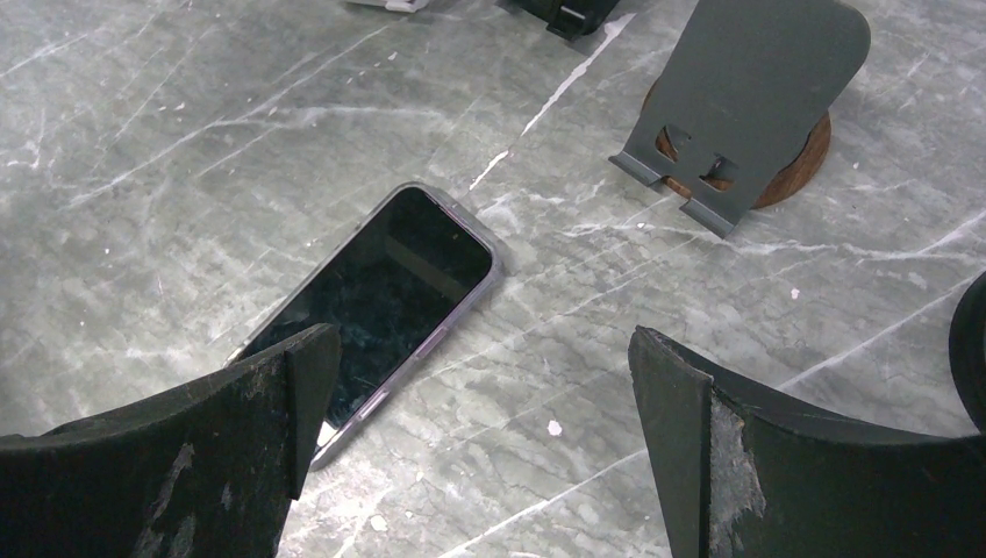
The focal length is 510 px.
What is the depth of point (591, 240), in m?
0.261
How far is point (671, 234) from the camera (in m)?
0.255
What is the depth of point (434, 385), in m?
0.252
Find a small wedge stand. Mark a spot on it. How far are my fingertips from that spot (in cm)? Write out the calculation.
Where the fingertips would meet: at (482, 340), depth ≈ 14.9 cm
Small wedge stand: at (769, 57), depth ≈ 20.2 cm
Forward = object depth − fingertip depth = 20.2 − 14.9 = 5.3 cm
Right of the fingertips ≈ 11.4 cm
Down from the fingertips ≈ -10.7 cm
Straight-line distance = √(forward² + right² + down²) = √(5.3² + 11.4² + (-10.7)²) = 16.5 cm
